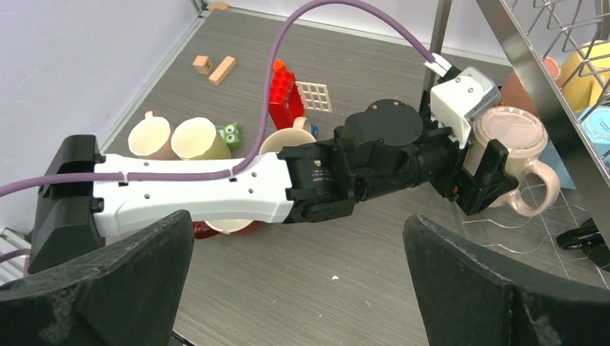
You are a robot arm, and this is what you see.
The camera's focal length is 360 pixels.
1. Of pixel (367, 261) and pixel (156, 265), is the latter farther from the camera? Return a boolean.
false
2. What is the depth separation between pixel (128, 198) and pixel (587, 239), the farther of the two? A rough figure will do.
approximately 0.16 meters
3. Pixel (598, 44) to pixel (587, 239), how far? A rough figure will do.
approximately 0.28 meters
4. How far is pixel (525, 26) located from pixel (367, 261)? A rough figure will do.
approximately 0.51 meters
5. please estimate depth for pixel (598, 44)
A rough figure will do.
approximately 0.51 meters
